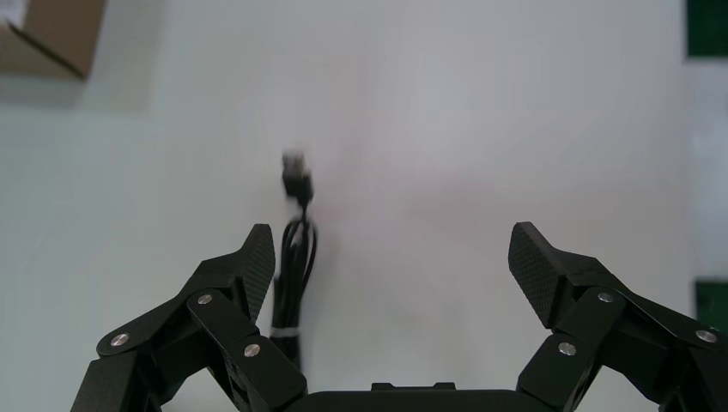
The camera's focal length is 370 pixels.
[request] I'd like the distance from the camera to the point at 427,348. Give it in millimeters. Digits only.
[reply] 223
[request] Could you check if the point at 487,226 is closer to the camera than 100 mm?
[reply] No.
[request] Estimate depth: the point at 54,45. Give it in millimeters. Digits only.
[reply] 217
